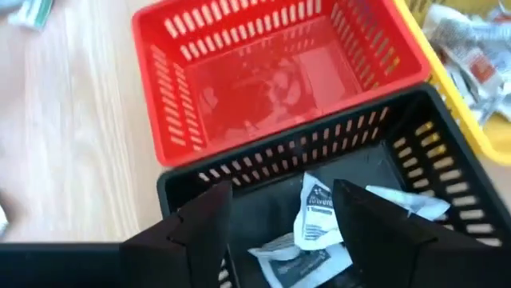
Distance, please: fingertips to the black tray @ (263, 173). 6.1 centimeters
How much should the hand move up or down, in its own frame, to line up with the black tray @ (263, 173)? down 2.1 centimeters
